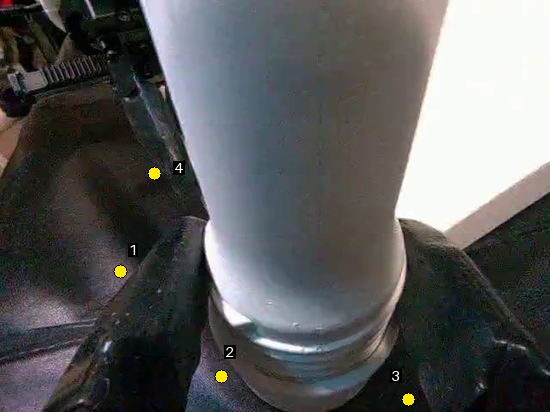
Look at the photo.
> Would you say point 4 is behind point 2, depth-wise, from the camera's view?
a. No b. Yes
b.
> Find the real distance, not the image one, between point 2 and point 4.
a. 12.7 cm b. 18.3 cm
a.
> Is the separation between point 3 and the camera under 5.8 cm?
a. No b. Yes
a.
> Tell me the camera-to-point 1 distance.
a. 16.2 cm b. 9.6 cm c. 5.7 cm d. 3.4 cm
a.
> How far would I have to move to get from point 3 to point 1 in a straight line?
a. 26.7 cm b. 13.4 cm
b.
